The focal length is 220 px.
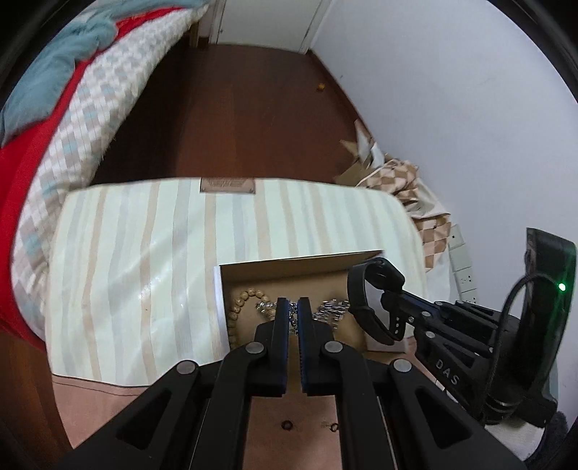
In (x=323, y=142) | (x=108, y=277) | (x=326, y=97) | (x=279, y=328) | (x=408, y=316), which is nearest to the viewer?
(x=279, y=328)

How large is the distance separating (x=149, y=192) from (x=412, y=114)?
107.3 centimetres

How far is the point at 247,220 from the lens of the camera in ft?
0.88

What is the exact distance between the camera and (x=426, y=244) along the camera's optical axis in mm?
676

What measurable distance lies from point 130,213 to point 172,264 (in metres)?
0.09

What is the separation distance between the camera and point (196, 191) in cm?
25.8

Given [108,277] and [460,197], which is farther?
[460,197]

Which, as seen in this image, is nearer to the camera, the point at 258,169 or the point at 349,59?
the point at 258,169

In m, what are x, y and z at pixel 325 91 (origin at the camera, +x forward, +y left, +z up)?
(1.294, -0.245, 1.104)

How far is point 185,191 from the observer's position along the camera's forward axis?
254 mm

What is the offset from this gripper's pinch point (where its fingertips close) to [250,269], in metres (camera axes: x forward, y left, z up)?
(0.066, 0.037, 0.014)

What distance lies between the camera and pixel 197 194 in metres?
0.26

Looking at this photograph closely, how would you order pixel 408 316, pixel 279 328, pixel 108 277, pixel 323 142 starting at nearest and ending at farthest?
1. pixel 279 328
2. pixel 408 316
3. pixel 108 277
4. pixel 323 142

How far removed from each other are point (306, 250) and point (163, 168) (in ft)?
2.48

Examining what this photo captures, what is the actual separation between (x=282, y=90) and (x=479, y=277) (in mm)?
1427

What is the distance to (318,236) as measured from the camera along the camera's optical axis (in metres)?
0.29

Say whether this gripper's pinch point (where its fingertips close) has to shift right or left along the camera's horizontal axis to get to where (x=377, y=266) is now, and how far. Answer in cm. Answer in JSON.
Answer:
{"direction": "right", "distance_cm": 6.6}

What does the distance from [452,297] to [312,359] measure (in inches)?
35.36

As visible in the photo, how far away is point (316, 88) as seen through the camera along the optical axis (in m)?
1.28

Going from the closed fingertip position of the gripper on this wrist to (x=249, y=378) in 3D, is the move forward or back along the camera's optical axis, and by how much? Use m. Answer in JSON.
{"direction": "back", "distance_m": 0.067}

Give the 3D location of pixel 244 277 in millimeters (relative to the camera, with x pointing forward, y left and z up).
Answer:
(218, 48, -32)

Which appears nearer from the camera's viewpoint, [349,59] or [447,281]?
[447,281]

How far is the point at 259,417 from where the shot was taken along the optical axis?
0.616 ft

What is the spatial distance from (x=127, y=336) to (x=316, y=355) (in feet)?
0.71

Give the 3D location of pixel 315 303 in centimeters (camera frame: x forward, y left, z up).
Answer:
(25.6, -2.9, -6.8)

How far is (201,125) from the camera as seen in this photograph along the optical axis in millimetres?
858

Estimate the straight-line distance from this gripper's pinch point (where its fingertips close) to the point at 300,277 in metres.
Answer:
0.13
